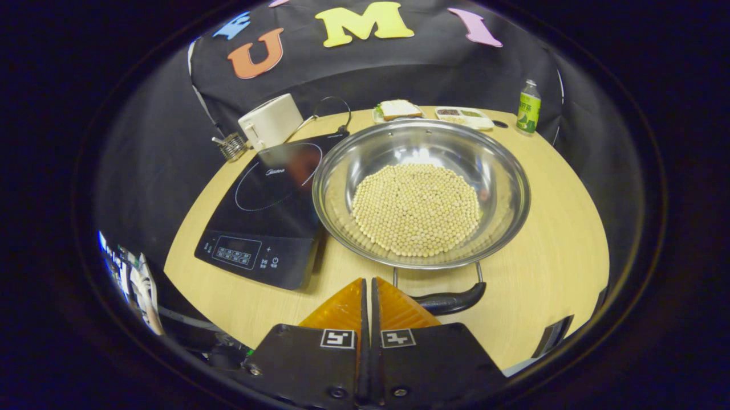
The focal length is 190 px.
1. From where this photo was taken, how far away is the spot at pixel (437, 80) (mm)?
around 502 mm
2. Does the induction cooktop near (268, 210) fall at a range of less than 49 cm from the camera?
yes
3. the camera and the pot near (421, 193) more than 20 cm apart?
yes
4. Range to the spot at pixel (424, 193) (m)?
around 0.251 m
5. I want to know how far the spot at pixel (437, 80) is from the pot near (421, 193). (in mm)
around 630 mm
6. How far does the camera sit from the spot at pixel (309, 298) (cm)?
around 20.2 cm
